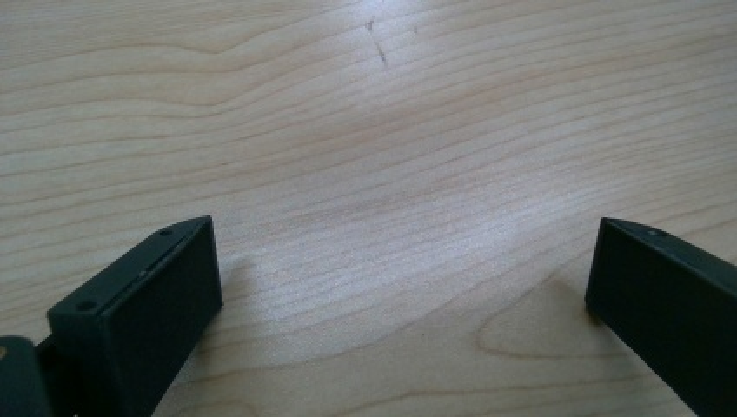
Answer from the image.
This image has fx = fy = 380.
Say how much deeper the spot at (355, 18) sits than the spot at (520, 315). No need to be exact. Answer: 5 centimeters
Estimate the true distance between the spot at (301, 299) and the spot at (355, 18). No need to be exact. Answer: 11 centimeters
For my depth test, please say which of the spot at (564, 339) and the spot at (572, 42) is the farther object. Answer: the spot at (572, 42)
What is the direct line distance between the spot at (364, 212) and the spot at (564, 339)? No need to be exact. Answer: 6 centimeters
